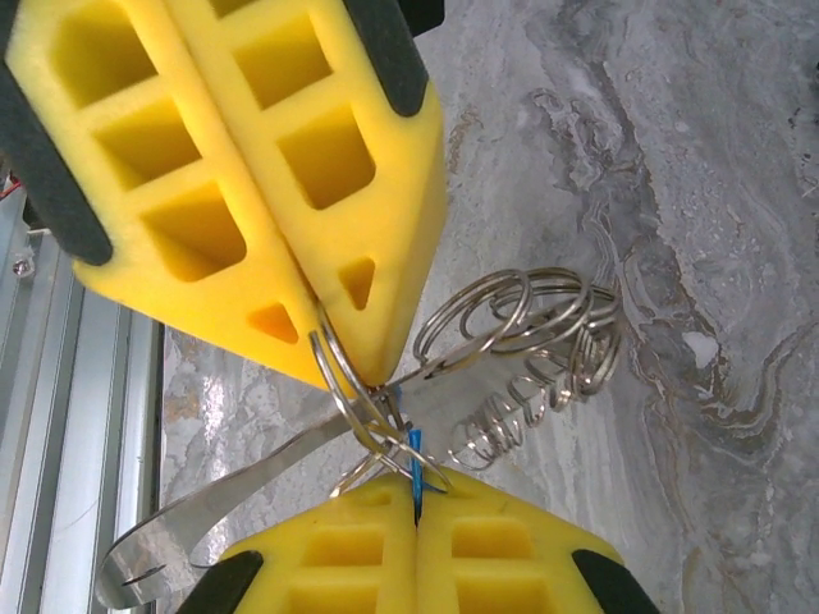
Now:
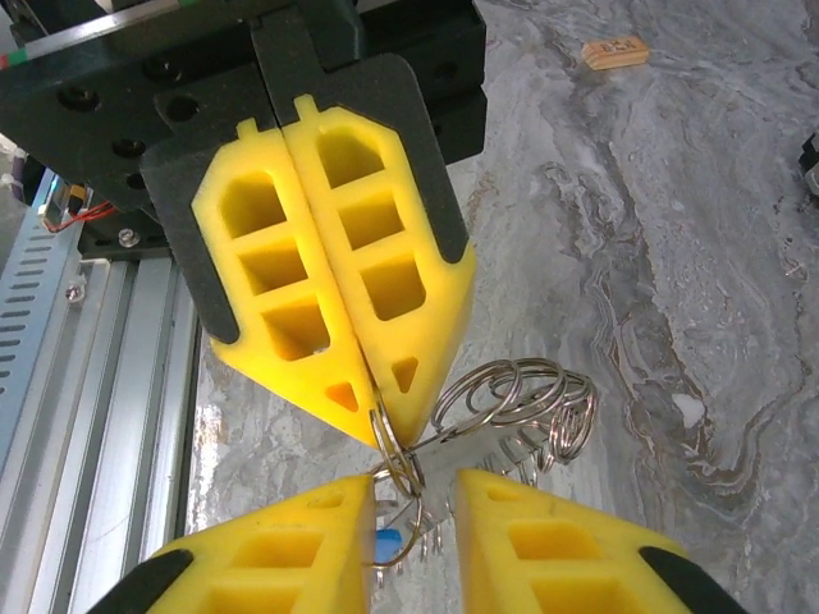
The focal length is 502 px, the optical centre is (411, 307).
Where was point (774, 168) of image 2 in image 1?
[789, 77]
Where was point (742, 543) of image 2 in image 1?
[764, 487]
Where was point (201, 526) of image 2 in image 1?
[177, 506]
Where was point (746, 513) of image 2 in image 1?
[767, 456]
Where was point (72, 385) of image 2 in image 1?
[27, 367]
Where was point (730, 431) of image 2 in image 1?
[747, 369]
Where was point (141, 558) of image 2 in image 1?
[116, 543]
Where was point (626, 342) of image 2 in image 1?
[630, 279]
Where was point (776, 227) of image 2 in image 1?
[792, 142]
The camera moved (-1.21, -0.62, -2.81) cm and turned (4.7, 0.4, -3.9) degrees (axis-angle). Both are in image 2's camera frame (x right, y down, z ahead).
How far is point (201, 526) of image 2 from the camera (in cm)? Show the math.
In image 1: (177, 506)
Lens distortion: small
With the camera's turn undone = (177, 506) rotated by (-4.7, -0.4, 3.9) degrees = (149, 539)
Disparity in x = 149 - 201 = -52 px
Pixels from centre = 149 - 411 = -262 px
Depth = (focal length * move right - pixels from centre * move ahead) / disparity = (502 * (-1.21) - (-262) * (-2.81)) / (-52) = (-607.42 - 736.22) / (-52) = -1343.64 / (-52) = 25.8 cm
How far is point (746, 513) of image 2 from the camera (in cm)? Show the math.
In image 1: (767, 456)
Lens distortion: small
With the camera's turn undone = (767, 456) rotated by (-4.7, -0.4, 3.9) degrees = (760, 526)
Disparity in x = 760 - 746 = 14 px
Pixels from centre = 760 - 411 = 349 px
Depth = (focal length * move right - pixels from centre * move ahead) / disparity = (502 * (-1.21) - 349 * (-2.81)) / 14 = (-607.42 - (-980.69)) / 14 = 373.27 / 14 = 26.7 cm
